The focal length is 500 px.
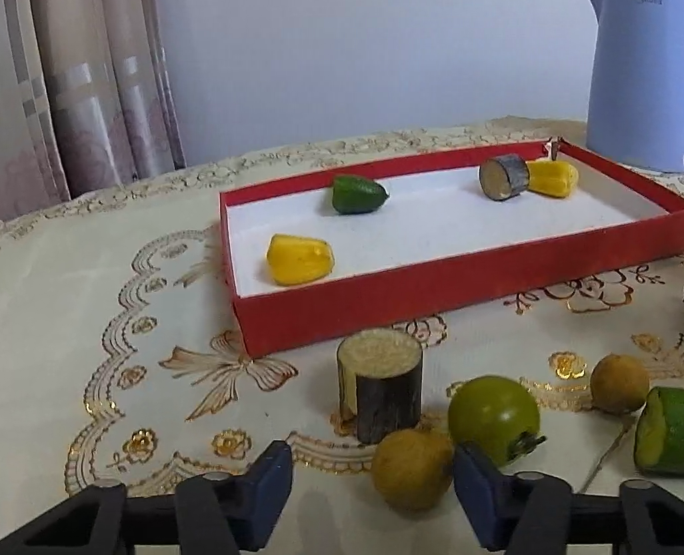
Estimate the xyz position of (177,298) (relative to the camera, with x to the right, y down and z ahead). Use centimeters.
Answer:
(-10.8, 1.2, 31.7)

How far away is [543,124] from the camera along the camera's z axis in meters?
0.649

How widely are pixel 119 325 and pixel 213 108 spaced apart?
108.5cm

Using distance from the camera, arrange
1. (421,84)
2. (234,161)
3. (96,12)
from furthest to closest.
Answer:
(421,84) > (96,12) > (234,161)

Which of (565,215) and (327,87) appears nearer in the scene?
(565,215)

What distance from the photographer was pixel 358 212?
393 millimetres

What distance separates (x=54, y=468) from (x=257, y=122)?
1171 mm

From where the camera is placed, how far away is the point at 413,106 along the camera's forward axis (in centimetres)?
116.4

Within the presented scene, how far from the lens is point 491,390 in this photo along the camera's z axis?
17.2 centimetres

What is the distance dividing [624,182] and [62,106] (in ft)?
2.912

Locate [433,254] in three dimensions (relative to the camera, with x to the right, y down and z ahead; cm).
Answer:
(6.0, -1.5, 32.5)

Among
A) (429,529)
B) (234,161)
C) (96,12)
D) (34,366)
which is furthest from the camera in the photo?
(96,12)

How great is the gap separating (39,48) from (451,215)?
798 millimetres

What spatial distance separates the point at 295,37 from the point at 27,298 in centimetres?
99.7

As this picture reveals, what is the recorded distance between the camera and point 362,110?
1194 millimetres

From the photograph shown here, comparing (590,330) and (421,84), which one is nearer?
(590,330)

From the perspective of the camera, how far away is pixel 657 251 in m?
0.289

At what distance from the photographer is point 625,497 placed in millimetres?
81

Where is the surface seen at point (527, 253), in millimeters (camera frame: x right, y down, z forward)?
(100, -14, 258)

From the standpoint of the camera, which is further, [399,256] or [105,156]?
[105,156]

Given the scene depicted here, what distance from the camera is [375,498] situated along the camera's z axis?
16.9 cm

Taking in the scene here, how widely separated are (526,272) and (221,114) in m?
1.159

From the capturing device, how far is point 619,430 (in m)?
0.178
